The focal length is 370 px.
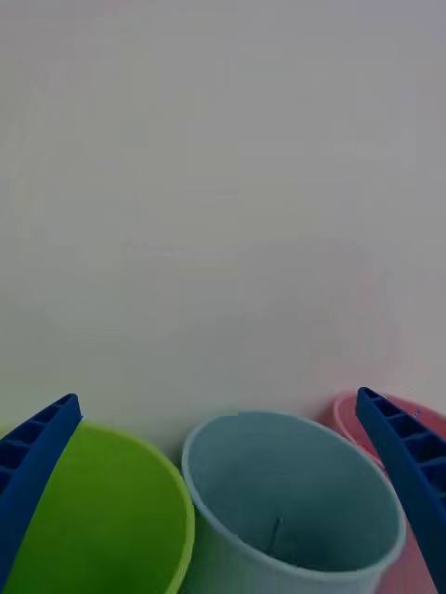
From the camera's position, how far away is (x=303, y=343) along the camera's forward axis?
365mm

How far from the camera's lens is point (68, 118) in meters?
0.23

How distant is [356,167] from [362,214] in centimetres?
4.5

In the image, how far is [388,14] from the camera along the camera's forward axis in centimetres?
30.7

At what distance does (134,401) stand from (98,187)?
17.3cm

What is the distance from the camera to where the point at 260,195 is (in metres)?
0.30

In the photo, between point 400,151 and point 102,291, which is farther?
point 400,151

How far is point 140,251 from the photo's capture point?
273 millimetres

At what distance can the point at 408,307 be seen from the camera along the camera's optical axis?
415 millimetres

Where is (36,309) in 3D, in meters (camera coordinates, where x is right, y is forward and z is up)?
(-0.129, 0.254, -0.007)

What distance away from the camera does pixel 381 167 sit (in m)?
0.34

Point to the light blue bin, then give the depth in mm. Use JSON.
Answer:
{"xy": [288, 491], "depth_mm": 347}

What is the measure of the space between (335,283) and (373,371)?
5.33 inches

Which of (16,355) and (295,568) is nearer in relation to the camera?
(295,568)

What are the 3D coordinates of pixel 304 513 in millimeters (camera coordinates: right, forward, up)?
(77, 337, -200)

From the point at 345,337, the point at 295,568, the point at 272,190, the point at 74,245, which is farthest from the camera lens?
the point at 345,337

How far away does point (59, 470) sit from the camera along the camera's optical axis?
0.891 feet

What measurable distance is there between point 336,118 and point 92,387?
0.994 feet
